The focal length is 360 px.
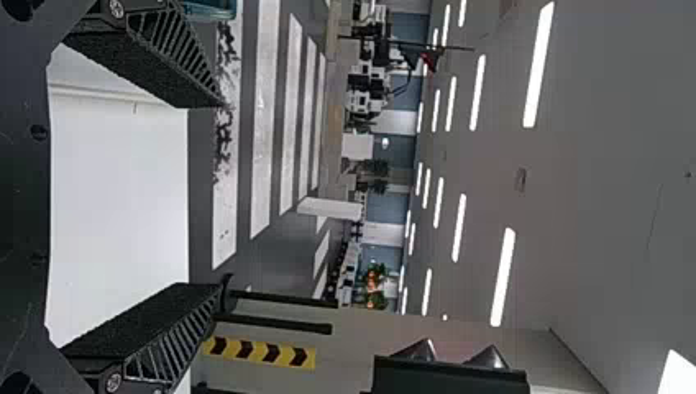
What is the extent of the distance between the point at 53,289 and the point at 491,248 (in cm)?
482.7

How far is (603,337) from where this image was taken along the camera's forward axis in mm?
2345

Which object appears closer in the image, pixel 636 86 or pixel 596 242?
pixel 636 86

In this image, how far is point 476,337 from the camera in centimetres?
279.7

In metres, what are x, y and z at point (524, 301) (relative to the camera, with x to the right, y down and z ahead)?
(1.771, 1.066, 3.557)

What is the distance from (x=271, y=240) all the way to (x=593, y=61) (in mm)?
3374

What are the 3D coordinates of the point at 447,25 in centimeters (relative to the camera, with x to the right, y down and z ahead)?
(265.7, -456.6, 949.9)

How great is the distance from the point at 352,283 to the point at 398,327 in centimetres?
717.0

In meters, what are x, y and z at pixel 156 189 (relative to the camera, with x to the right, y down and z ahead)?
(-0.313, -0.009, 0.579)

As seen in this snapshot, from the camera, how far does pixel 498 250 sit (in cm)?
442.1

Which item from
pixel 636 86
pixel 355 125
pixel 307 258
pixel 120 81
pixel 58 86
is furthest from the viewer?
pixel 355 125

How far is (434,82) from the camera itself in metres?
11.052

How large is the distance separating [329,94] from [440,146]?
12.306 ft

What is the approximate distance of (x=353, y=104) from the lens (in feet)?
29.427

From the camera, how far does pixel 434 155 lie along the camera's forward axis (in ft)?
32.744

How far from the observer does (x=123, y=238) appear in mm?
513

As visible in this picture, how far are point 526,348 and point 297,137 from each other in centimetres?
341.2

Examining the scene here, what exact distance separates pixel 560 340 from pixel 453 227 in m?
4.099

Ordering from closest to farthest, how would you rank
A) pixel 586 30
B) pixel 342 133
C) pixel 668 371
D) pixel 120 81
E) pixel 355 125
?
pixel 120 81, pixel 668 371, pixel 586 30, pixel 342 133, pixel 355 125

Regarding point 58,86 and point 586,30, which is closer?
point 58,86

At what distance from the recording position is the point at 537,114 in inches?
145.35

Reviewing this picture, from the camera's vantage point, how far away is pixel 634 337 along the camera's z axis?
2.083m
